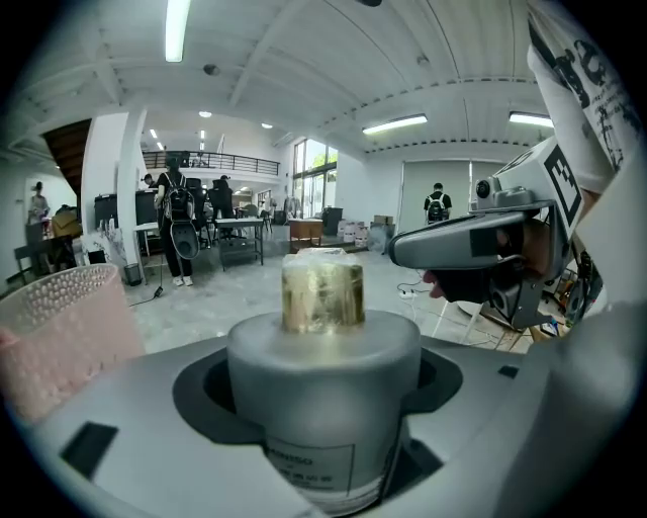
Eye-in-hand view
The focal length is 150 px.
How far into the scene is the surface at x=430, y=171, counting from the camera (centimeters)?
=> I'd say 353.9 centimeters.
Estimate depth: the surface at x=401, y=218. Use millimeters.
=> Its depth is about 4472 millimeters.
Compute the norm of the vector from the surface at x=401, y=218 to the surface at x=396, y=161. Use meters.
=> About 1.809 meters apart.
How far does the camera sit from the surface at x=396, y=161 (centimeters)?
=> 403.3 centimeters.
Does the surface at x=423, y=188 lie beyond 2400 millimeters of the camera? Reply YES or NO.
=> YES
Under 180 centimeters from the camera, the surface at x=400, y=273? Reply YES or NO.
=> NO
